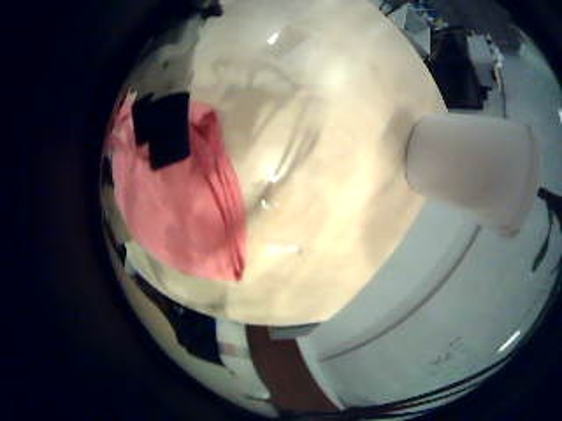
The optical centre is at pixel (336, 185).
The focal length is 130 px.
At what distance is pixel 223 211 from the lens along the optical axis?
110mm

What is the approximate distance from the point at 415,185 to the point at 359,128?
0.143 metres

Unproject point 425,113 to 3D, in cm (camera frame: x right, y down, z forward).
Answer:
(17.0, -13.8, 20.1)

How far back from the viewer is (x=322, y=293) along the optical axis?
255 millimetres

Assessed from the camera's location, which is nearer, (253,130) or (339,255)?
(253,130)

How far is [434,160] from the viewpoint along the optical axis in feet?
0.532

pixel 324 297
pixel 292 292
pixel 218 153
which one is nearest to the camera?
pixel 218 153

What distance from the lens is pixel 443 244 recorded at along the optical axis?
50.6 centimetres

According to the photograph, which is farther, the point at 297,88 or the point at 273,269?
the point at 273,269

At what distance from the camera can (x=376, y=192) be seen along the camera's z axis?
208 mm

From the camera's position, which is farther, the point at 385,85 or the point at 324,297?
the point at 324,297

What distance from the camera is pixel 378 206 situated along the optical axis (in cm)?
22.2

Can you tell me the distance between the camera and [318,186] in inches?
6.38

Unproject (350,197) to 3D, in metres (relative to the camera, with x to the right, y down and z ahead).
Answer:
(0.019, 0.017, 0.189)

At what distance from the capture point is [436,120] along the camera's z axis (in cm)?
16.6

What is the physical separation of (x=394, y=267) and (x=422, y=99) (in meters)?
0.801

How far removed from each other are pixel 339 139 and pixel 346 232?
0.480 feet

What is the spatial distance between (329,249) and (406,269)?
655mm

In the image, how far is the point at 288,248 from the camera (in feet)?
0.570

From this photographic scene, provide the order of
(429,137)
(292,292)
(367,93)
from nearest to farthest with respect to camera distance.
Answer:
(367,93)
(429,137)
(292,292)

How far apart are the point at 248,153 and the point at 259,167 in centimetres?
1.8

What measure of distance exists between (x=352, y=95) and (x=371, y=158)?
88 millimetres

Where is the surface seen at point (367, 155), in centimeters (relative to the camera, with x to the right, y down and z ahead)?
(4.3, -4.2, 17.7)
